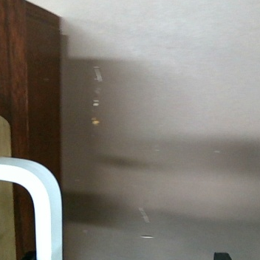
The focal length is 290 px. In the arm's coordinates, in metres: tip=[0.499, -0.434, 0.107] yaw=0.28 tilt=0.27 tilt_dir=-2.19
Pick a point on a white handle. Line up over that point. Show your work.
White handle: at (46, 221)
Where the gripper would land: (162, 183)
Error right in the picture ≈ -0.032 m
Error up in the picture ≈ 0.035 m (measured parallel to the ground, though from here the point appears below the landing spot)
Picture right, in the arm's axes = (cos(yaw), sin(yaw)) = (cos(0.28), sin(0.28)) = (0.961, 0.276)
Picture up, in the arm's axes = (-sin(yaw), cos(yaw)) = (-0.276, 0.961)
Move = error right · picture right + error up · picture up = -0.032 · (0.961, 0.276) + 0.035 · (-0.276, 0.961) = (-0.040, 0.025) m
New position = tip + move = (0.499, -0.434) + (-0.040, 0.025) = (0.459, -0.409) m
Distance to move = √((-0.040)² + 0.025²) = 0.047 m
Lined up before moving (within 0.02 m)? 0.047 ≥ 0.02, so no
